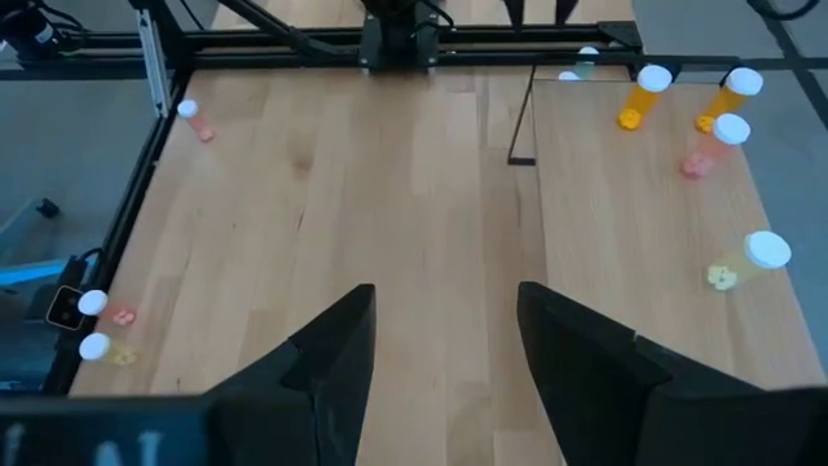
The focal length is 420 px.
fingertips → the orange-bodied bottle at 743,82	0.401 m
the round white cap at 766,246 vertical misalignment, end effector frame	down by 0.055 m
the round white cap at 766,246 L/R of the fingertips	right
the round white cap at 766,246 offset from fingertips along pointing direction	0.165 m
